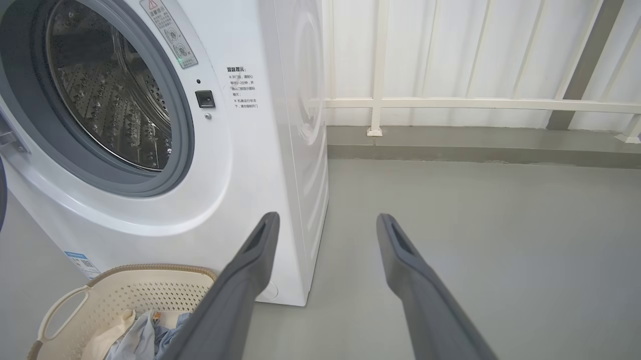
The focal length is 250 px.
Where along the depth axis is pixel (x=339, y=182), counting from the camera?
approximately 97.1 cm
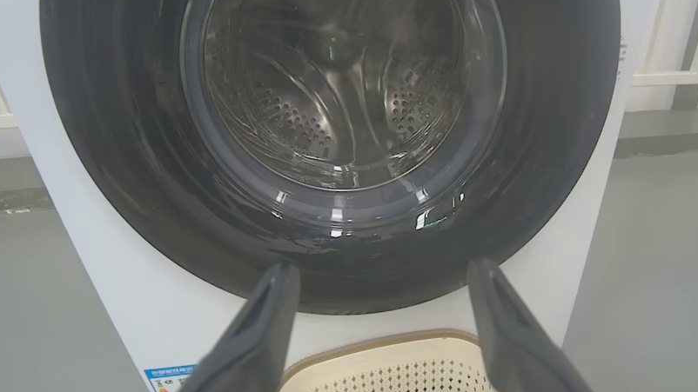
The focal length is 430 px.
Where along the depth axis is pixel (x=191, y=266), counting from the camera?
approximately 45.1 cm
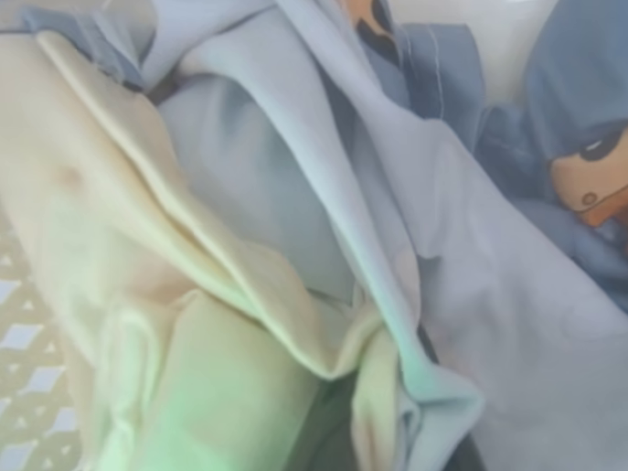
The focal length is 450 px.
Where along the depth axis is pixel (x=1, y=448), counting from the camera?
approximately 13.3 cm
